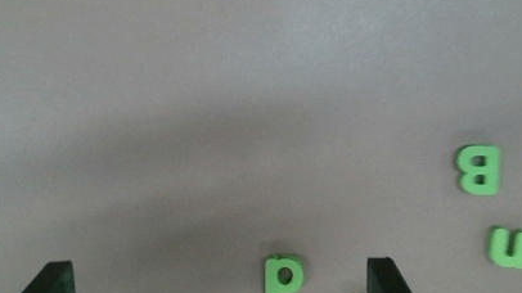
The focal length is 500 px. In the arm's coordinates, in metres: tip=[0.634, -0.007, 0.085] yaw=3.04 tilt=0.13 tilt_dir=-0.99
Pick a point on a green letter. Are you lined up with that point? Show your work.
Green letter: at (478, 161)
Where the gripper would land: (246, 199)
Offset right in the image ~ 0.117 m
Offset up in the image ~ 0.019 m
Image right, in the arm's axes = (cos(yaw), sin(yaw)) = (cos(3.04), sin(3.04)) = (-0.995, 0.101)
Image up, in the arm's axes = (-sin(yaw), cos(yaw)) = (-0.101, -0.995)
Move = offset right * image right + offset up * image up = 0.117 * (-0.995, 0.101) + 0.019 * (-0.101, -0.995) = (-0.118, -0.007) m
Goal = tip + move = (0.634, -0.007) + (-0.118, -0.007) = (0.516, -0.014) m
Length of the move = sqrt((-0.118)**2 + (-0.007)**2) = 0.118 m
Lined up (within 0.02 m)? 0.118 >= 0.02, so no
